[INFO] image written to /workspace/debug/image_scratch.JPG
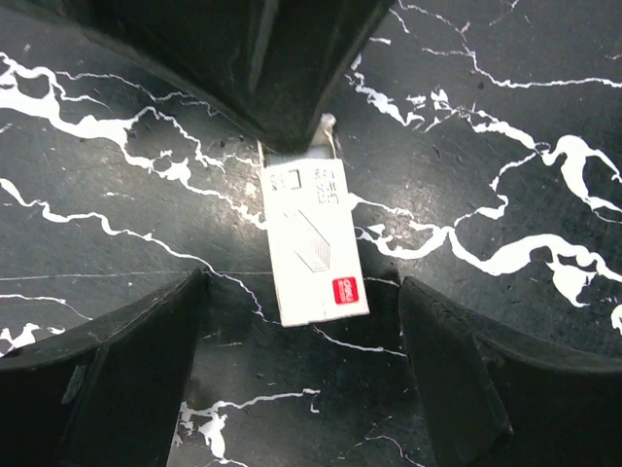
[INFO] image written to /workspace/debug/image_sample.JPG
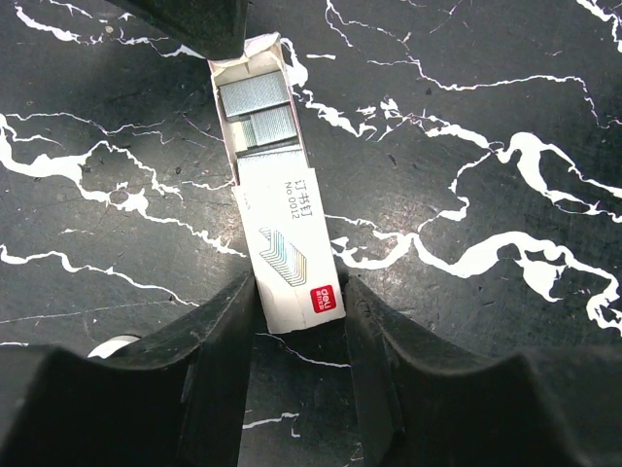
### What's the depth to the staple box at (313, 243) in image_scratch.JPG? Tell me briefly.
Estimated at 5.2 inches.

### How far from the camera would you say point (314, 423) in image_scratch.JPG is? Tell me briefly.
About 6.3 inches.

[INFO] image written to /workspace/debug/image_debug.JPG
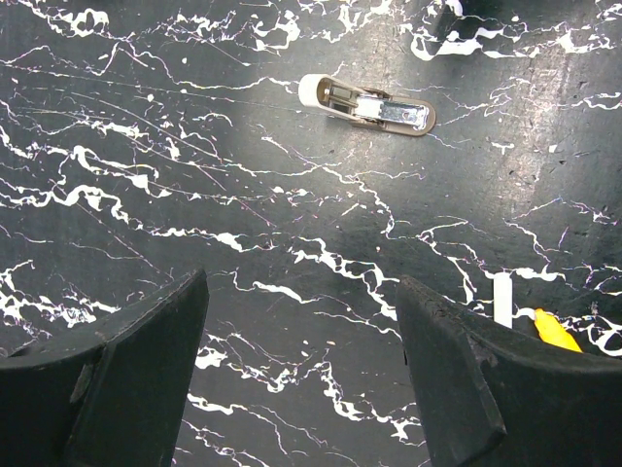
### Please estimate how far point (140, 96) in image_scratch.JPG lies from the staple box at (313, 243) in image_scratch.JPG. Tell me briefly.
3.5 inches

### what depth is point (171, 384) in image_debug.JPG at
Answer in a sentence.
That's 4.4 inches.

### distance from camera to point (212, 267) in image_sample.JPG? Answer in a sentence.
It's about 5.9 inches away.

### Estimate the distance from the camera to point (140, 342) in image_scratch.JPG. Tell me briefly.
Close to 3.7 inches.

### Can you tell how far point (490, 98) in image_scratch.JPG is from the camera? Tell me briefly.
Maybe 5.9 inches.

